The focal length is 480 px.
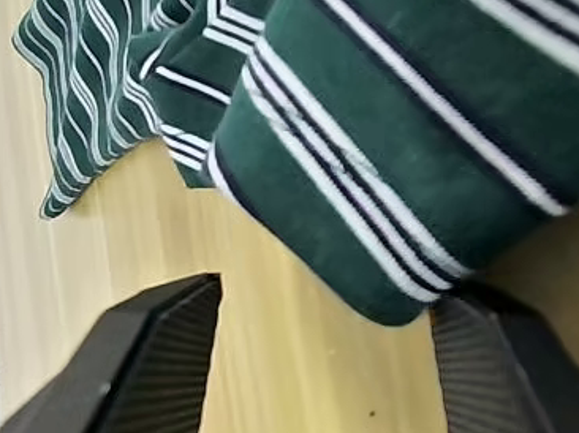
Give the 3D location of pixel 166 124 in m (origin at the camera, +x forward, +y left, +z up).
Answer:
(0.155, 0.039, 0.029)

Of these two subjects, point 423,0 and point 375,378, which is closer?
point 423,0

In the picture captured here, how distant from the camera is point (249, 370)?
0.523 ft

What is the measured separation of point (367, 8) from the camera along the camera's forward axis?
0.263ft

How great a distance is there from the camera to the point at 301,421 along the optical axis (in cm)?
14.0

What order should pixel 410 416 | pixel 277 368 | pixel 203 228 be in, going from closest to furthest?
pixel 410 416 → pixel 277 368 → pixel 203 228

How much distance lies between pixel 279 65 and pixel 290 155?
0.017 metres

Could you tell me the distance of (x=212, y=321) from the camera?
90mm

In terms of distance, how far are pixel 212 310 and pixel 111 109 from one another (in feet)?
0.535

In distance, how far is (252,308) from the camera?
0.509 feet

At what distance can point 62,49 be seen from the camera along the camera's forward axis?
0.290m

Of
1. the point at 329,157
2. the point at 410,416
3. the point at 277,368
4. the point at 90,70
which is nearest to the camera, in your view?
the point at 329,157

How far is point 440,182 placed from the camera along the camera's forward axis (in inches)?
2.99

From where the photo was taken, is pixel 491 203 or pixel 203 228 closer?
pixel 491 203

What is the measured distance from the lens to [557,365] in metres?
0.061

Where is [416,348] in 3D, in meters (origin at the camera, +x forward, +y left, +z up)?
(0.103, -0.028, -0.029)

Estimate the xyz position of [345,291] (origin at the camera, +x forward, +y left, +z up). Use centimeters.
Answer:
(9.2, -1.1, -1.5)

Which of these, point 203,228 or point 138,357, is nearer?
point 138,357

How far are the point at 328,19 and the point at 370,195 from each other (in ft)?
0.104

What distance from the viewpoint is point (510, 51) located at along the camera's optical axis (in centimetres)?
7.1

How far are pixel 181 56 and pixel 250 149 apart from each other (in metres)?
0.064

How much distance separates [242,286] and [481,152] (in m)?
0.102

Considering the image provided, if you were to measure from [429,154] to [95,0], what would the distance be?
20.3cm
